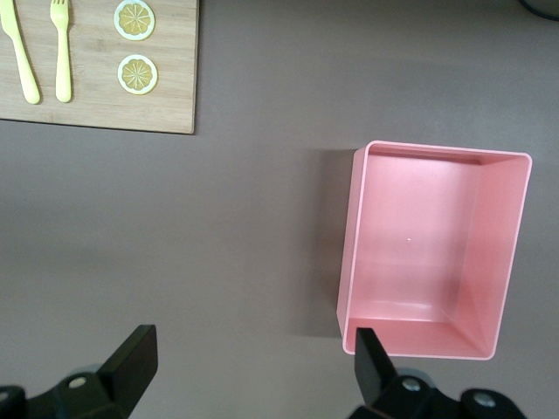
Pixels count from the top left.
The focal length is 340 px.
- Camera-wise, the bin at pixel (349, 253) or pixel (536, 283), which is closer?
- the bin at pixel (349, 253)
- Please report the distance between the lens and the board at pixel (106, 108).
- 52.8 centimeters
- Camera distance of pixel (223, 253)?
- 58.4 centimeters
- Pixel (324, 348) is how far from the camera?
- 61.8 centimeters
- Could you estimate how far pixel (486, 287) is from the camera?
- 54.5 centimeters
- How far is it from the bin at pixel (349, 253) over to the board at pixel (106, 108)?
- 44.6 centimeters
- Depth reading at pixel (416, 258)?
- 59.9 centimeters
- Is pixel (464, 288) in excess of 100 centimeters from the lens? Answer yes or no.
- no
